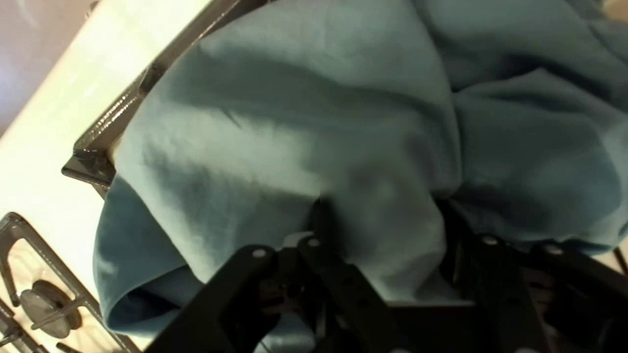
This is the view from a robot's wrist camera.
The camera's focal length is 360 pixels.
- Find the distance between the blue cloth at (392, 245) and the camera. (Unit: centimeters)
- Approx. 13.1 centimeters
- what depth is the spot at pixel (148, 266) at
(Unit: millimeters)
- Approx. 177 millimeters
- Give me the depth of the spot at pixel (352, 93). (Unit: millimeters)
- Approx. 134 millimeters
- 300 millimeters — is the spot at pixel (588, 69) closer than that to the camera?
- Yes
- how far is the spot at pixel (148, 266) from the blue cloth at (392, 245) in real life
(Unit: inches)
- Approx. 4.8 inches
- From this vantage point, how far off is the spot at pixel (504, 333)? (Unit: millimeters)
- Approx. 75 millimeters
